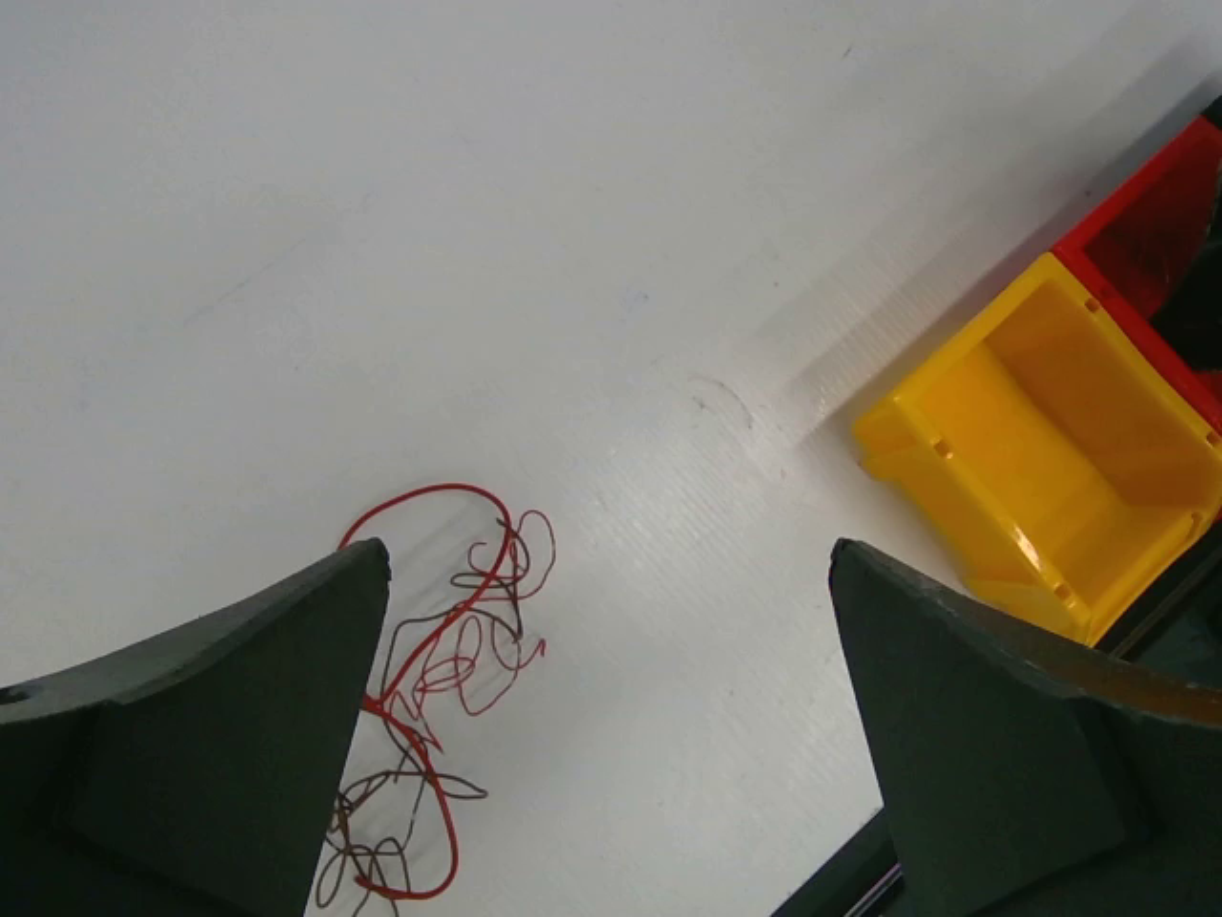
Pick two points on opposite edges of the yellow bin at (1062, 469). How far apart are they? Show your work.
True size ≈ 12.8 cm
Edges: (956, 550), (1152, 371)
Size in pixels = sqrt((1152 - 956)^2 + (550 - 371)^2) = 265 px
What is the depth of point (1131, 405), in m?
0.38
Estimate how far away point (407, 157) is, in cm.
42.6
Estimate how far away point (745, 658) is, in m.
0.41
